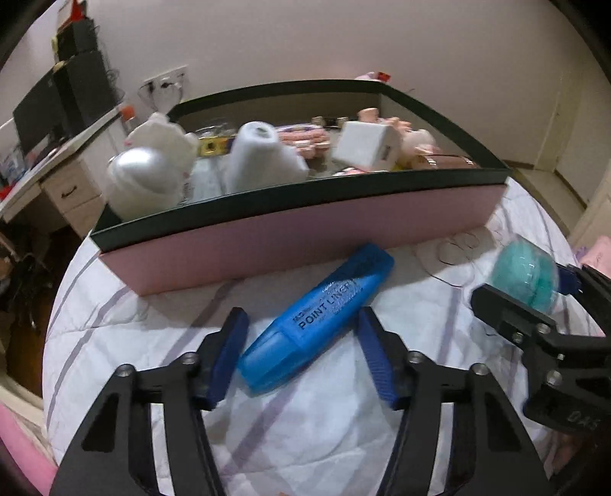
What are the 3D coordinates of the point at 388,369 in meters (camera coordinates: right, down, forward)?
(0.031, 0.041, 0.071)

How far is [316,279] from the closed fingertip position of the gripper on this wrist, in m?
0.022

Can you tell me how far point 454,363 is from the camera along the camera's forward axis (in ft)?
0.313

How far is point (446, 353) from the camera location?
0.100 meters

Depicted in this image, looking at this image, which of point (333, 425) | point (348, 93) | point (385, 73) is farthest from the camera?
point (385, 73)

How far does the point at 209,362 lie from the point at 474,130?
213.4 centimetres

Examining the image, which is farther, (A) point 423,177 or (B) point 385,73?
(B) point 385,73

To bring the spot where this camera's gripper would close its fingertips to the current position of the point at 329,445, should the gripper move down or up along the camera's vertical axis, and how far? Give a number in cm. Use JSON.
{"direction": "down", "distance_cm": 5.2}

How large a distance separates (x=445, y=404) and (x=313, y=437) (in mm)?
67

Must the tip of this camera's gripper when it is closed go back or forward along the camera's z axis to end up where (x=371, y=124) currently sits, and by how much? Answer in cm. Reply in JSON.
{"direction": "forward", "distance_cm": 2.2}

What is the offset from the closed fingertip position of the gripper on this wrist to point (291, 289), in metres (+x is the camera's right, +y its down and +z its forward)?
(-0.005, -0.013, 0.000)

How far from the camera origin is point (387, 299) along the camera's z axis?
0.406 feet

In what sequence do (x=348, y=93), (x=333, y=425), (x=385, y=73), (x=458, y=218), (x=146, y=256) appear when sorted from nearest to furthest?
(x=333, y=425)
(x=146, y=256)
(x=458, y=218)
(x=348, y=93)
(x=385, y=73)

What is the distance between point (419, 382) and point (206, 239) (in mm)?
108

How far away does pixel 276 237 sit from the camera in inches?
4.61

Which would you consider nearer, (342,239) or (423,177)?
(423,177)

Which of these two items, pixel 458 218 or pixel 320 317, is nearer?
pixel 320 317

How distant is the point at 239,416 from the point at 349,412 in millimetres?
51

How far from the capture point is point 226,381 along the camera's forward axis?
0.080 meters

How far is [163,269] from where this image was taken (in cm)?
11.7

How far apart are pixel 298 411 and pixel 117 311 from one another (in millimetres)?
130

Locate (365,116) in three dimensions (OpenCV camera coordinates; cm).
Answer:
(5.6, -11.7, 17.4)

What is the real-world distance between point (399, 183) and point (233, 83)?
1.206 m

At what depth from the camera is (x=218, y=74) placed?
861 millimetres

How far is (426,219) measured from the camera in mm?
131

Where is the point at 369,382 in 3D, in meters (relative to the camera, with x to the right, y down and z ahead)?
(0.033, 0.063, 0.096)

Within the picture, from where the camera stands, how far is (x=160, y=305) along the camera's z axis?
4.93 inches
